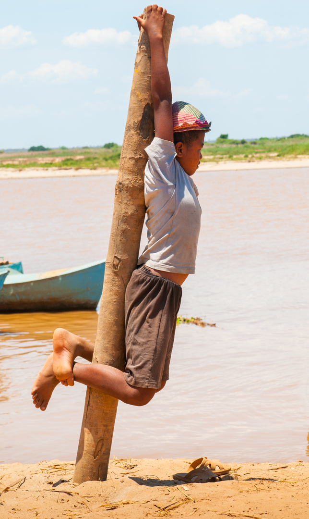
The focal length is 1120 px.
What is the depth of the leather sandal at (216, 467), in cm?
625.0
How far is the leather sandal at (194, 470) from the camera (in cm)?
598.8
